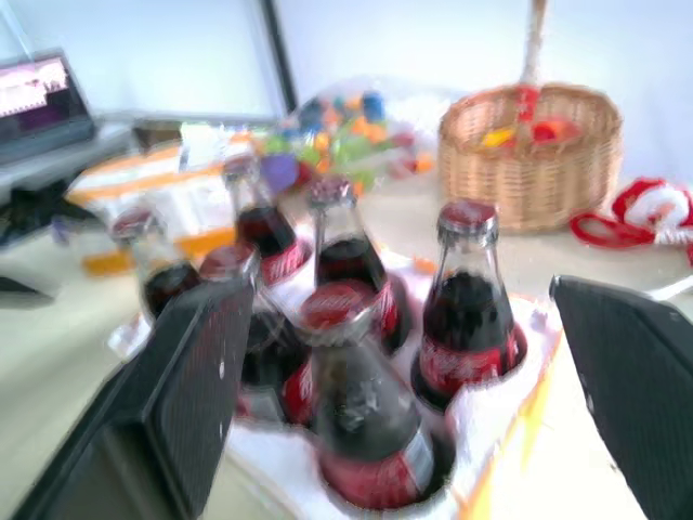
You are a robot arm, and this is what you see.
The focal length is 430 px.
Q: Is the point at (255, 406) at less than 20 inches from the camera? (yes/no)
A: Yes
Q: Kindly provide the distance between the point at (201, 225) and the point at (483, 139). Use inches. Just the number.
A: 14.9
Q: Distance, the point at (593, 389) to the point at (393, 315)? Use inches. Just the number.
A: 7.9
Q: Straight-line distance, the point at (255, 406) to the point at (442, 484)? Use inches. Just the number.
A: 4.0
